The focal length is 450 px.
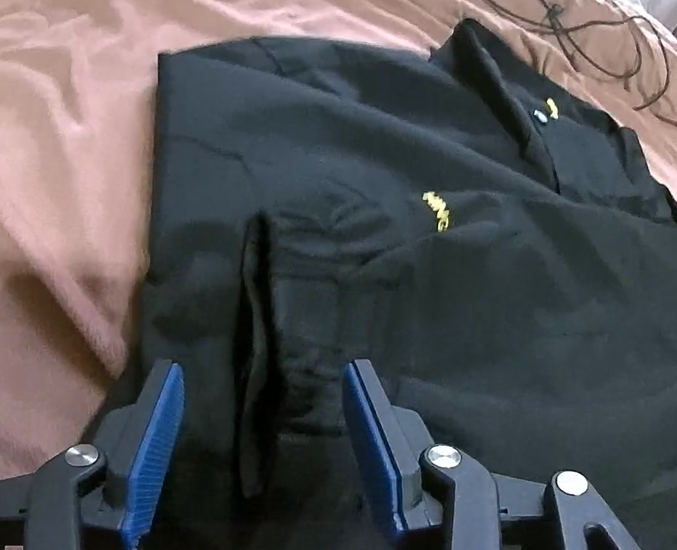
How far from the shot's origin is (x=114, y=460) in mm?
72

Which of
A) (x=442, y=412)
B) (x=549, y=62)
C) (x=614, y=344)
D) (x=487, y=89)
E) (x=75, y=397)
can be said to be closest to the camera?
(x=75, y=397)

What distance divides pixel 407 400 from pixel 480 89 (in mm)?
240

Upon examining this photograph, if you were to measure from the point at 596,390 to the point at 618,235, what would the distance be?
0.122 meters

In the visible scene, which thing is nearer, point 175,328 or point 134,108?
point 175,328

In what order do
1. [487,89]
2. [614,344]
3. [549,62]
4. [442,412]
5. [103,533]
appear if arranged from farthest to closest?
1. [549,62]
2. [487,89]
3. [614,344]
4. [442,412]
5. [103,533]

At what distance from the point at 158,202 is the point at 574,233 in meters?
0.242

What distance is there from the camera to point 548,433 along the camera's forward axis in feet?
0.596

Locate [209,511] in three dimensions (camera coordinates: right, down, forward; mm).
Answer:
(-40, 80, 130)

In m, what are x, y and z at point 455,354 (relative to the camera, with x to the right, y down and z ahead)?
(0.052, 0.035, 0.192)

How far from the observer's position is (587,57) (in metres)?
0.464

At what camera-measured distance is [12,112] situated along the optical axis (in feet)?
0.601

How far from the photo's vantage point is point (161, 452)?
0.286ft

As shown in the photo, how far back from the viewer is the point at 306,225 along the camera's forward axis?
0.604ft

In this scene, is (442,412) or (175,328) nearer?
(175,328)

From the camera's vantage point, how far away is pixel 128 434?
8.1cm

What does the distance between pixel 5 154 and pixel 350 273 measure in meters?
0.178

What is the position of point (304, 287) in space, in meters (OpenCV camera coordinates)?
(-0.013, 0.005, 0.166)

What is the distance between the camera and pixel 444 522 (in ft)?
0.221

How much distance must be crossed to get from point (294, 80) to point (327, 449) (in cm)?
20.3

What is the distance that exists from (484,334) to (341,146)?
119 millimetres

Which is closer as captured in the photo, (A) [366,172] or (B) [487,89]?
(A) [366,172]

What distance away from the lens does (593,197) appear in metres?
0.312
